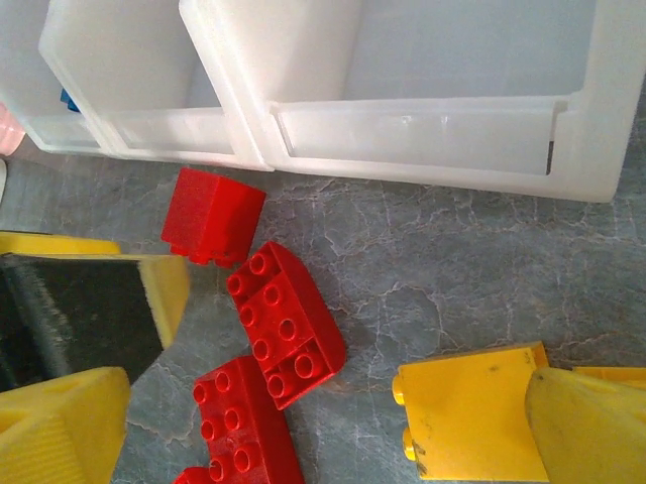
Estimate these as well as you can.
Q: Which is more close to camera, the spot at (554, 381) or the spot at (453, 168)?
A: The spot at (554, 381).
Q: How far away does the yellow brick near (469, 408) sit from the point where this was shot? Round it.
A: About 11 cm.
Q: Give me the depth of the spot at (590, 207). Round it.
A: About 13 cm.
Q: What is the true 3D distance from the yellow brick near (469, 408) to the spot at (554, 381)? Round it.
A: About 3 cm.
Q: Is the spot at (333, 370) at less than 10 cm from the camera? Reply YES or NO.
A: NO.
Q: Length of the straight line joining the spot at (453, 168) and the spot at (381, 452)? Round it.
A: About 11 cm.
